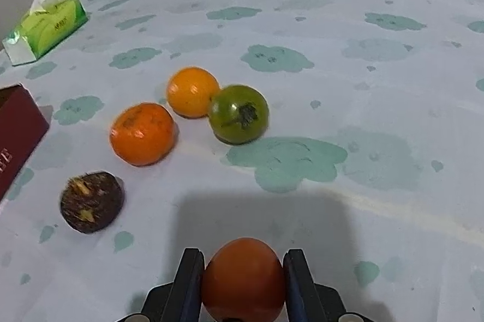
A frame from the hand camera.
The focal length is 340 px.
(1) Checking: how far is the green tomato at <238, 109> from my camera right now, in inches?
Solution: Roughly 7.4 inches.
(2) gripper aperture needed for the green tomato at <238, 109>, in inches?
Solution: Roughly 1.4 inches.
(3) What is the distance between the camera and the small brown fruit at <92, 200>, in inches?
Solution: Roughly 6.8 inches.
